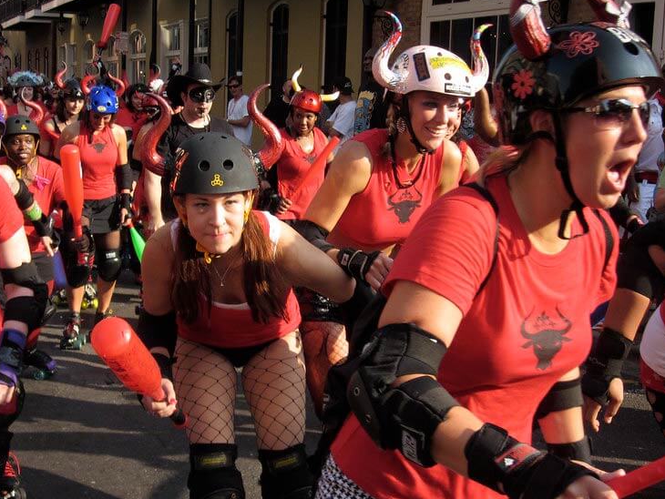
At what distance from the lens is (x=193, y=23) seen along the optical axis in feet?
70.9

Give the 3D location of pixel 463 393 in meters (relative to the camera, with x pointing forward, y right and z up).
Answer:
(2.20, 0.30, -0.33)

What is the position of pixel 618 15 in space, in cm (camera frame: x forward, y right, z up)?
(230, 68, 56)

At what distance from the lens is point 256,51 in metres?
21.3

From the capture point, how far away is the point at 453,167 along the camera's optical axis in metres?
4.65

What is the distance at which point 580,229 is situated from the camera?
229 cm

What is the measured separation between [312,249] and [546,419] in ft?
4.18

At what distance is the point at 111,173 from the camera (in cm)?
894

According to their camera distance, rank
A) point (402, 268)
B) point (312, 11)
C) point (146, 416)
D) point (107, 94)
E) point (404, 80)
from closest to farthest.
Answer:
point (402, 268), point (404, 80), point (146, 416), point (107, 94), point (312, 11)

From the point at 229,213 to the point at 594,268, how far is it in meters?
1.42

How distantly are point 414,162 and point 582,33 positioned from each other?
237cm

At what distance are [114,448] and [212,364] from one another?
2.44 meters

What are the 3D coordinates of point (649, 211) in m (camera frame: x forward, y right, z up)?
(8.01, 2.63, 0.31)

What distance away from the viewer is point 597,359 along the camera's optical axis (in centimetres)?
306

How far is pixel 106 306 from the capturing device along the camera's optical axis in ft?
27.2

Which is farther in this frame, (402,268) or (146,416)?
(146,416)

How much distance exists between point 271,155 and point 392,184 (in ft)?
7.75

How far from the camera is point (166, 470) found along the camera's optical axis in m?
5.32

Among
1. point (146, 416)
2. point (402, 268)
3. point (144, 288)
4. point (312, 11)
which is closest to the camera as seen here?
point (402, 268)

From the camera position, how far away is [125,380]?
2.75 m

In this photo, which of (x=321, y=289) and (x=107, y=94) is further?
(x=107, y=94)

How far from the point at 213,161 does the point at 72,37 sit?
40.8m

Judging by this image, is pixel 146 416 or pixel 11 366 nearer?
pixel 11 366
